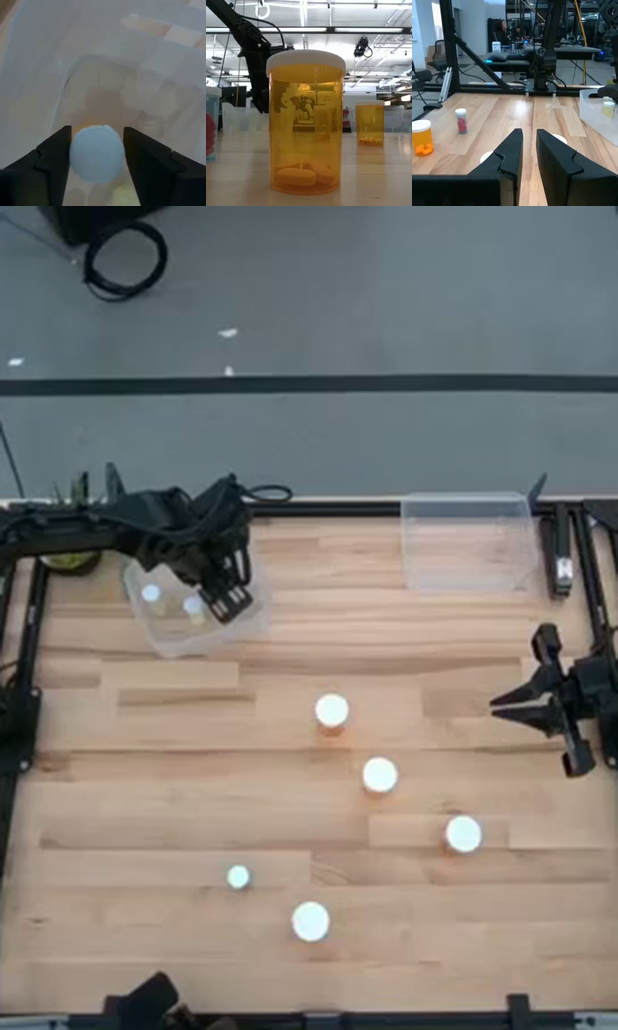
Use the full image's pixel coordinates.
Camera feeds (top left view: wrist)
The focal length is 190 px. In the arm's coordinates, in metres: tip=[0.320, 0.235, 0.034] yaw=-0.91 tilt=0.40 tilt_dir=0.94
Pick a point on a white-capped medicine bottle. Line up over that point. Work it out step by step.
White-capped medicine bottle: at (97, 153)
Where the gripper would land: (101, 137)
Offset right in the image ≈ -0.001 m
Offset up in the image ≈ -0.005 m
Image right, in the arm's axes = (cos(yaw), sin(yaw)) = (cos(-0.91), sin(-0.91)) = (0.614, -0.790)
Image up, in the arm's axes = (-sin(yaw), cos(yaw)) = (0.790, 0.614)
Move = offset right * image right + offset up * image up = -0.001 * (0.614, -0.790) + (-0.005) * (0.790, 0.614) = (-0.005, -0.002) m
Goal = tip + move = (0.320, 0.235) + (-0.005, -0.002) = (0.315, 0.233) m
Distance to move = sqrt((-0.005)^2 + (-0.002)^2) = 0.005 m
Lined up before moving (within 0.02 m)? 0.005 < 0.02, so yes
